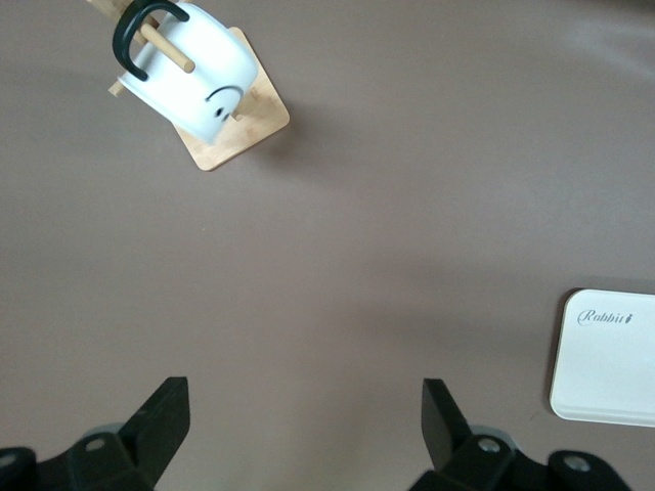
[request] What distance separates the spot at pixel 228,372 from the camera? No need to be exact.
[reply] 65 cm
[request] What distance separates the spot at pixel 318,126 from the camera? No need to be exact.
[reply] 61 cm
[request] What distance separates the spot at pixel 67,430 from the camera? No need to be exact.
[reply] 66 cm
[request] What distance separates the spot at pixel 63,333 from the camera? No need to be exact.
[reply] 64 cm
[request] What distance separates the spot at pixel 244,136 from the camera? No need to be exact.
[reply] 60 cm
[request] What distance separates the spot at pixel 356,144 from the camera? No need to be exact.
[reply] 61 cm
